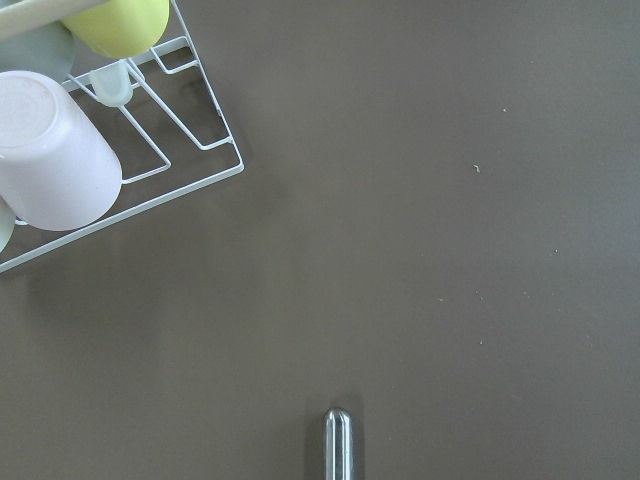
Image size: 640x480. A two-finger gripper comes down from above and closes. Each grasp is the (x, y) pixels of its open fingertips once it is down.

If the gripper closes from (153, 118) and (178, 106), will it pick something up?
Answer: Yes

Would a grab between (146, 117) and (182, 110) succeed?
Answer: Yes

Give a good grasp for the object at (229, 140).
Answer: [[170, 78], [182, 137]]

